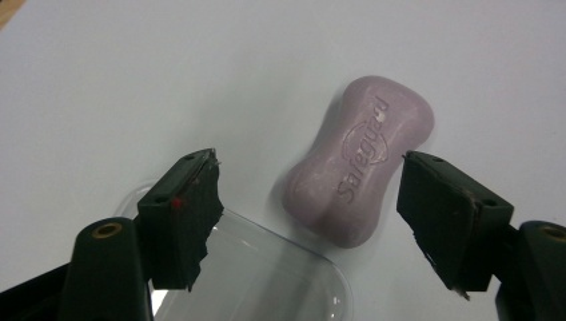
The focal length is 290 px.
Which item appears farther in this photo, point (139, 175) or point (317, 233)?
point (139, 175)

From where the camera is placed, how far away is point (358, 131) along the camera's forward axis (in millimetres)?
144

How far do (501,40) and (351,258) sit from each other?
17.1 centimetres

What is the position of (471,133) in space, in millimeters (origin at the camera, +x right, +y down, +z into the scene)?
(112, -16, 170)

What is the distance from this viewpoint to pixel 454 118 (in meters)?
0.174

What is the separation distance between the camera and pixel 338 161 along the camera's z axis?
0.140 m

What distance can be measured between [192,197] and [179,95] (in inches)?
5.25

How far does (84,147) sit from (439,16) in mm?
252

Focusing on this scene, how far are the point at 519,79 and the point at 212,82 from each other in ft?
0.638

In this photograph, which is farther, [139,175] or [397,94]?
[139,175]

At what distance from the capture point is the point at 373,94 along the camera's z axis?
15.0cm

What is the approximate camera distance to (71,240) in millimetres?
170

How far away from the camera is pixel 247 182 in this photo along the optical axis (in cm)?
17.2

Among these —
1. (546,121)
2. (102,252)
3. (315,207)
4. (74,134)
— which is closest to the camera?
(102,252)

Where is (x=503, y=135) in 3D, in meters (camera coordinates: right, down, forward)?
(0.129, -0.015, 0.168)

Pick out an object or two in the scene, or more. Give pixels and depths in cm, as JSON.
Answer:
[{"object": "lilac soap bar", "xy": [361, 170], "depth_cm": 13.8}]

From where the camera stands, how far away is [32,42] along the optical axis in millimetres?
216

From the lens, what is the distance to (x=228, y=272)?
157 mm
